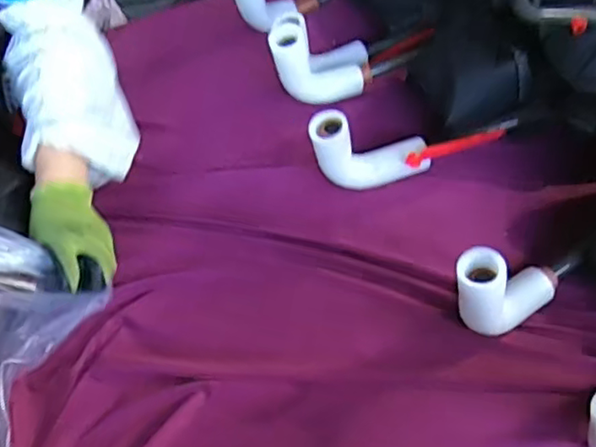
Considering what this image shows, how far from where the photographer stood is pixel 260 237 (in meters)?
0.93

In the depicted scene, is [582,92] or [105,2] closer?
[582,92]

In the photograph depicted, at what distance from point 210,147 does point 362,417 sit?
0.49 meters

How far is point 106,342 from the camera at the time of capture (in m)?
0.81

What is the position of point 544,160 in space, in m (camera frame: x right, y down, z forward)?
(0.389, -0.099, 0.999)

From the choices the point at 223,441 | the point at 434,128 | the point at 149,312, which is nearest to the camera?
the point at 223,441

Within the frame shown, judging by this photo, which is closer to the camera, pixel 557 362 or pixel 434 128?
pixel 557 362

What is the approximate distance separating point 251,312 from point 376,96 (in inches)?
15.76

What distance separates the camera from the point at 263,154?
1034 mm

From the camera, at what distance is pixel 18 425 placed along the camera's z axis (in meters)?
0.72

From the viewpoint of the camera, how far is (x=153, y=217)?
2.982 ft

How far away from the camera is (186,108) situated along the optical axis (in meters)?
0.99

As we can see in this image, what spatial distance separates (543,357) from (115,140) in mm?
611

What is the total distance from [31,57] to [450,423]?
0.68 metres

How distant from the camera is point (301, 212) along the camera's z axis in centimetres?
94.0

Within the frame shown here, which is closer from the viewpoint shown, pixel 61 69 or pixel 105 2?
pixel 61 69

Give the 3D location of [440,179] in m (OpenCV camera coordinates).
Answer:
(0.217, -0.067, 0.962)

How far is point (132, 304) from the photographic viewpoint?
0.84 m

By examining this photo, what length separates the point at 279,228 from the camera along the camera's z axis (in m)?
0.94

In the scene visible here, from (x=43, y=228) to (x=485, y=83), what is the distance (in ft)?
2.04

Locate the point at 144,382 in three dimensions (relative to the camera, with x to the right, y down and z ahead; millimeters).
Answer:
(-194, 202, 801)

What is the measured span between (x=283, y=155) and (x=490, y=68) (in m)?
0.35

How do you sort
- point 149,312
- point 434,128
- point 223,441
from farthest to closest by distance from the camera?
point 434,128
point 149,312
point 223,441
